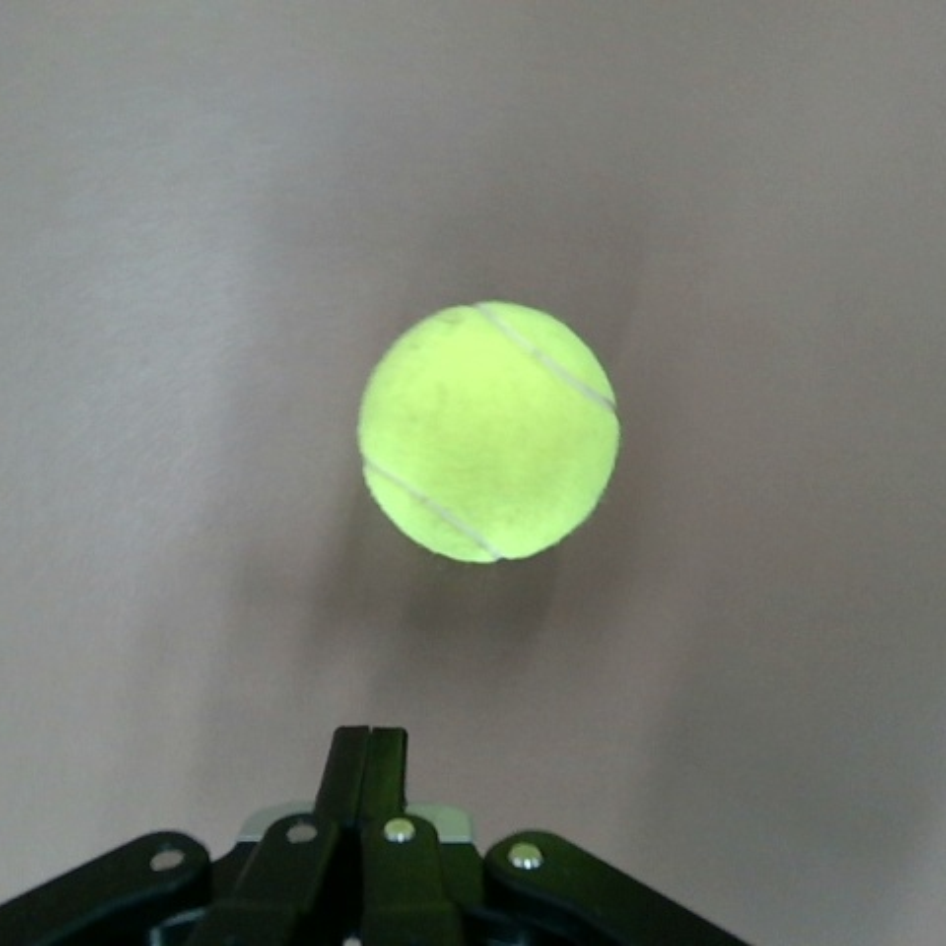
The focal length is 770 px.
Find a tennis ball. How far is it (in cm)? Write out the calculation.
Location: (485, 422)
Edge pixels: (362, 453), (613, 411)
Size in the image = √((613 − 362)² + (453 − 411)²) = 254 px
True size ≈ 6.2 cm
Distance = focal length × true size / size in the image = 770 × 6.2 / 254 = 18.8 cm
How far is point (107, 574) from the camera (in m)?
0.22
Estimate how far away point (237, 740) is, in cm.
23.1
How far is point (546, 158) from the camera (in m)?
0.22
